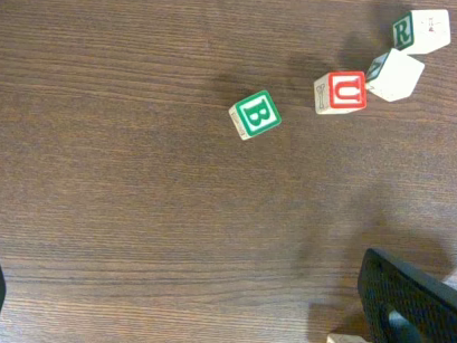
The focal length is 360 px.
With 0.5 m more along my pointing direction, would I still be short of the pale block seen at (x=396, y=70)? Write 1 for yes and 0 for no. 0
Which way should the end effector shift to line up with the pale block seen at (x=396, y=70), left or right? right
